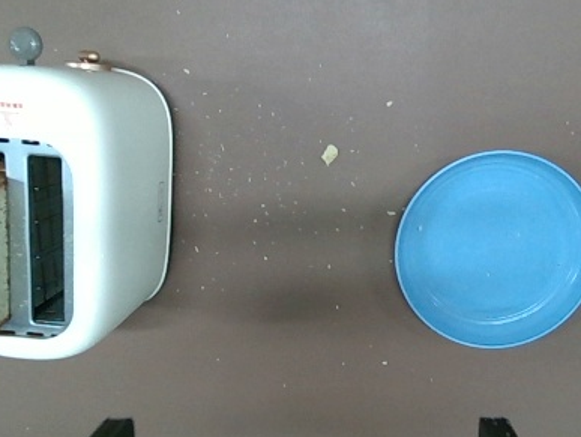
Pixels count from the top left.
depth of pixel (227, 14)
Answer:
That's 55.0 cm.
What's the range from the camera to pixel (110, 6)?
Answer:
Roughly 56.1 cm from the viewpoint.
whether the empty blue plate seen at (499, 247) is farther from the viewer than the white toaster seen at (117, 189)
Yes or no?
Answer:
yes
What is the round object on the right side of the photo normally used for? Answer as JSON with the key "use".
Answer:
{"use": "holding or serving food"}
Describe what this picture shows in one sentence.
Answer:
A white toaster with a slice of bread in it sits on the left and a blue plate on the right, with pale crumbs scattered over the brownish-grey surface between them.
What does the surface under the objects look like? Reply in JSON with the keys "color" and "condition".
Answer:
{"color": "brownish grey", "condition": "scattered with crumbs"}
